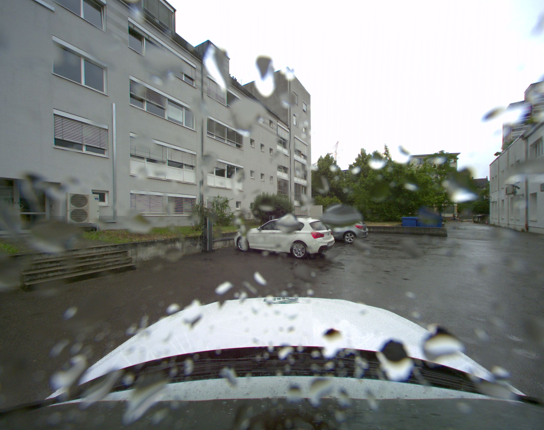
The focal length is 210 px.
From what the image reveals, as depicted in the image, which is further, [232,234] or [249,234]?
[232,234]

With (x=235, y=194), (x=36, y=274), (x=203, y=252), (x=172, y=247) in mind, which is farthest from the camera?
(x=235, y=194)

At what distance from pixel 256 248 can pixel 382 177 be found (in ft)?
64.5

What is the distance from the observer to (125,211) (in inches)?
455

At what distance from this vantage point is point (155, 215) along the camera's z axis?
13103mm

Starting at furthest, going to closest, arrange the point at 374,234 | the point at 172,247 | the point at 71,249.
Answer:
the point at 374,234, the point at 172,247, the point at 71,249

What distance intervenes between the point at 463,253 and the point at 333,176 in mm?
32985

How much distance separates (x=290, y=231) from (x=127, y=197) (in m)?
9.37

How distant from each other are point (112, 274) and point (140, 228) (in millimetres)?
7286

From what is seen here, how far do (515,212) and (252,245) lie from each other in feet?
92.4

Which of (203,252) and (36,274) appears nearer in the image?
(36,274)

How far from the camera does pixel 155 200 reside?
12985 mm

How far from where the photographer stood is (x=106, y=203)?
10970 mm

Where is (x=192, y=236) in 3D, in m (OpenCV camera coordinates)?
(-3.15, 0.85, 8.61)

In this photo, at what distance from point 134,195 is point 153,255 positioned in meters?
6.40

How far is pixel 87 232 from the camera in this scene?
31.4 feet

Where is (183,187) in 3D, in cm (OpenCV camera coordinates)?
(-589, -180, 1450)

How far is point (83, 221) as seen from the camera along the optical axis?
31.6 ft

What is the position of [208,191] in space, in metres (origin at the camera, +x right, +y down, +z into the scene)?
(-4.77, -1.77, 16.27)

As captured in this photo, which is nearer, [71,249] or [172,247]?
[71,249]

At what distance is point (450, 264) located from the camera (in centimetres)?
621

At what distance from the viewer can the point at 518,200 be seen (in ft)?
67.1

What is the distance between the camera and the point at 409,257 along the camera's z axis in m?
7.55
